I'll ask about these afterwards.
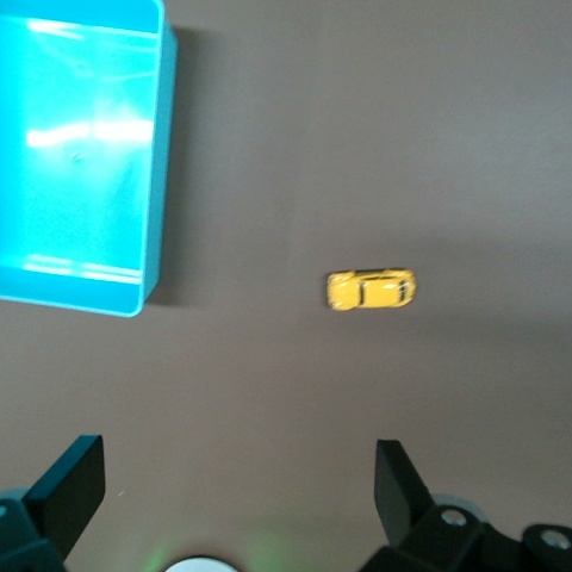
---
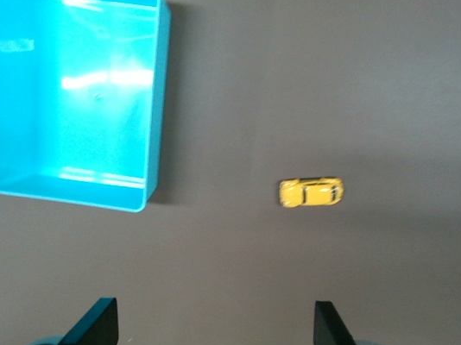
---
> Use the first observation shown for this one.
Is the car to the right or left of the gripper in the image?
right
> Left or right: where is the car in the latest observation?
right
